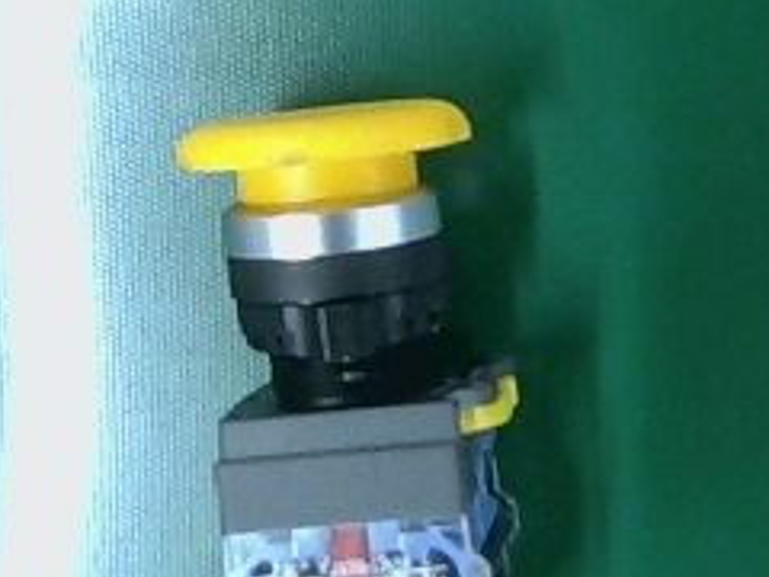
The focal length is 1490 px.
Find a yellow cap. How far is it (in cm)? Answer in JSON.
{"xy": [302, 158], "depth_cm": 19.5}
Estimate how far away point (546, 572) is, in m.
0.220
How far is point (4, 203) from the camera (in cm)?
22.5
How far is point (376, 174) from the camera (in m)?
0.199
